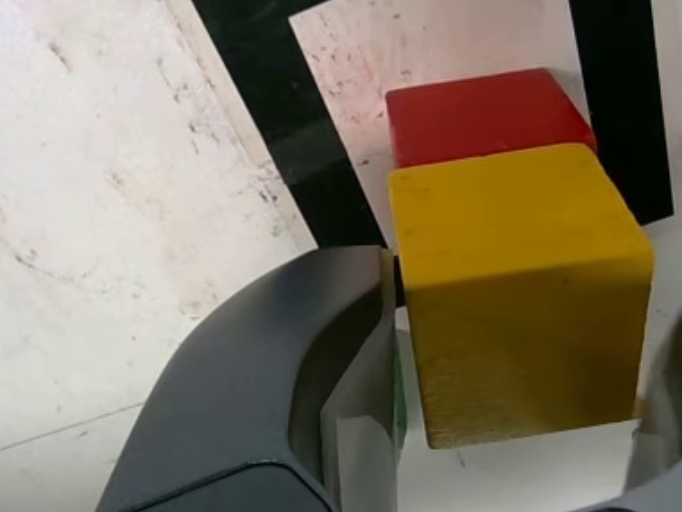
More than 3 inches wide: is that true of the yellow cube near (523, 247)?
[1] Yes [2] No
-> 2
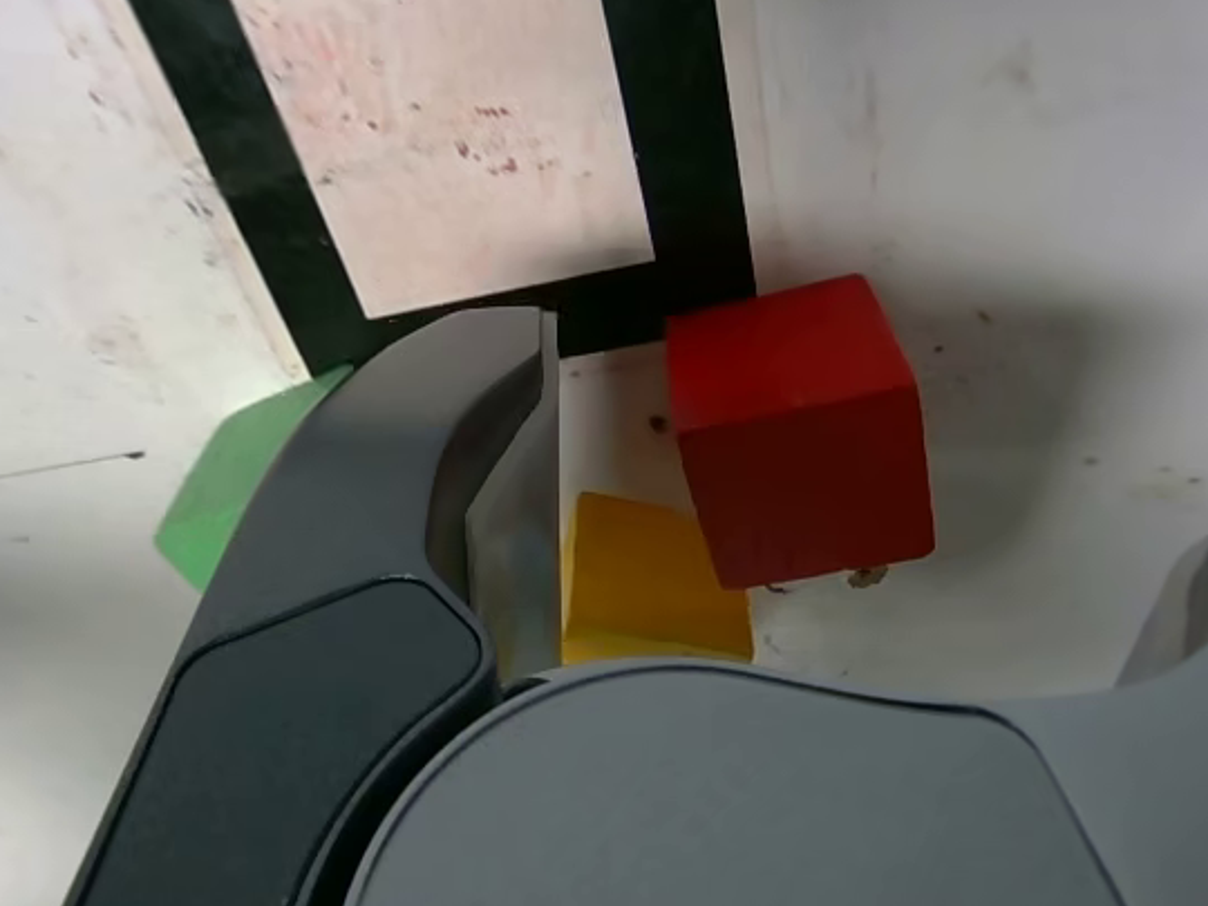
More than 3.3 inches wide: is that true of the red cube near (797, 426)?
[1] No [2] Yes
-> 1
